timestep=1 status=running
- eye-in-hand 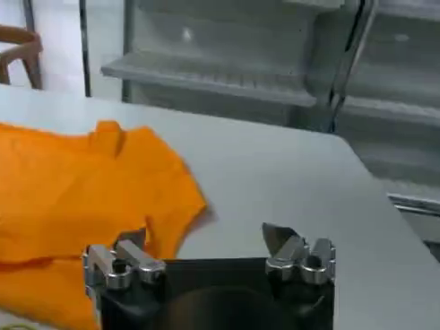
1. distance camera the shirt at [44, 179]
0.392m
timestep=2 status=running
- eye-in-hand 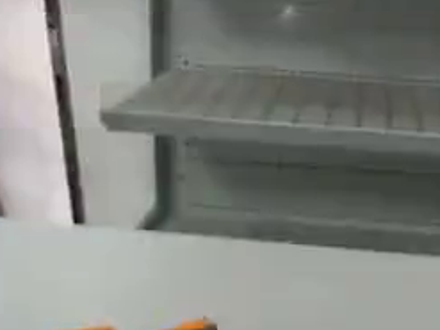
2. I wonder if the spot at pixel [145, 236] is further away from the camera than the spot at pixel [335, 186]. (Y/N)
N
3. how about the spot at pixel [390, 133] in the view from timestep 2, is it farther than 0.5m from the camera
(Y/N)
Y
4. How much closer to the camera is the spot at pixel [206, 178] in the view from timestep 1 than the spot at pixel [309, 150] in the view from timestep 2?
0.952m
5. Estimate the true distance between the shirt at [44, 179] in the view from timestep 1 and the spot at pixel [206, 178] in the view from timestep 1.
0.232m
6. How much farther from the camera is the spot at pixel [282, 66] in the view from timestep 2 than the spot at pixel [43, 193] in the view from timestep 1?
1.044m
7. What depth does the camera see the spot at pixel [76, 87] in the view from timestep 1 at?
1.876m
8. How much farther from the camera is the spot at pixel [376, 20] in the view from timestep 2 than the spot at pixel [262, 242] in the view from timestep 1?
0.952m
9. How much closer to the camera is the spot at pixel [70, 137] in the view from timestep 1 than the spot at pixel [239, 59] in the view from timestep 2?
0.932m
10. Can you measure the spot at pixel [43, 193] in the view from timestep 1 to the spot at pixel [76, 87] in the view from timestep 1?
1.755m
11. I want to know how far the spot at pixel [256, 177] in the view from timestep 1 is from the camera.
0.492m
